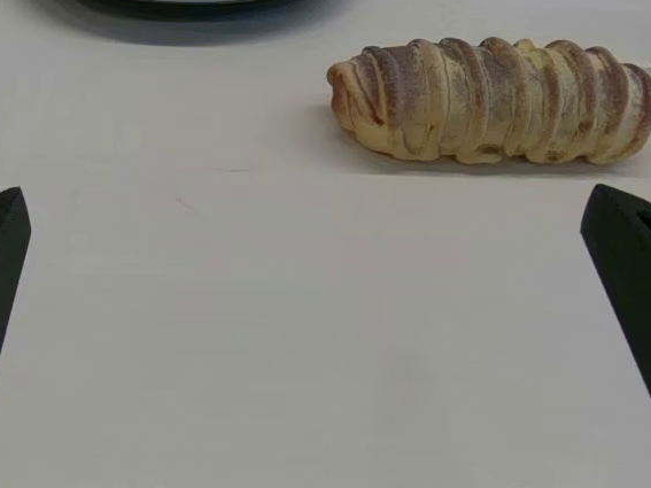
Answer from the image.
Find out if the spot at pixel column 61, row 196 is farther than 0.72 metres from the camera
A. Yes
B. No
B. No
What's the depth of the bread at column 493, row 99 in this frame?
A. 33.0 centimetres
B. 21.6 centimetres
A. 33.0 centimetres
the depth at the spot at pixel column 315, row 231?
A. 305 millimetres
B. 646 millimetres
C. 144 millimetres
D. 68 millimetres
A. 305 millimetres
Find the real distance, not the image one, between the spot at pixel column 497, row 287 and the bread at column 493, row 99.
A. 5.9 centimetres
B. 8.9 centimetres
B. 8.9 centimetres
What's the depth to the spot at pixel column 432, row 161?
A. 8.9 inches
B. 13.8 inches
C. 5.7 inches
B. 13.8 inches
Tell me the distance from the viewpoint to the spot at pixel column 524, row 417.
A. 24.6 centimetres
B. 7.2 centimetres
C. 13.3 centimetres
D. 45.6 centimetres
A. 24.6 centimetres
